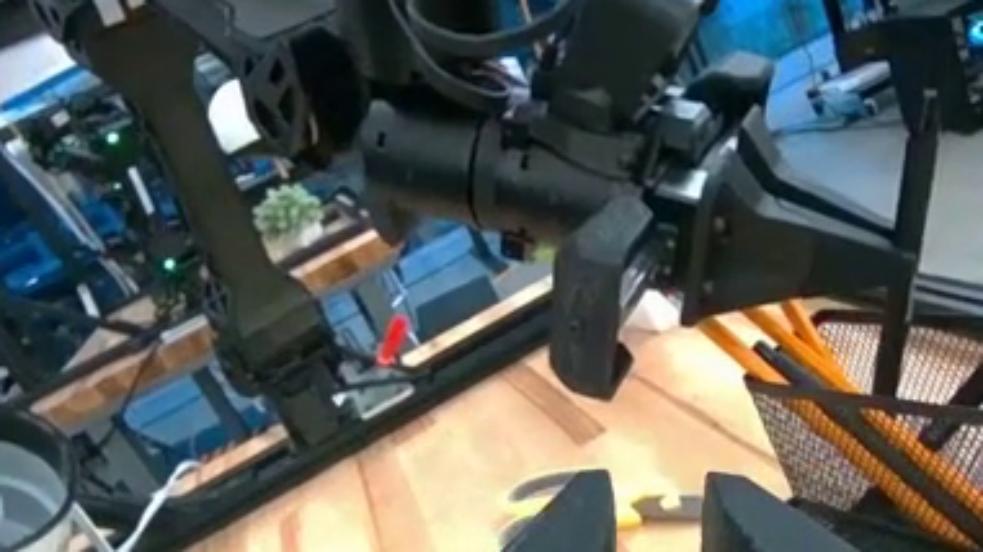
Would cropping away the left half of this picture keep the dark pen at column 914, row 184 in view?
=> yes
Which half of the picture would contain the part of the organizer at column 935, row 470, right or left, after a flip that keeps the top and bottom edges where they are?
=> left
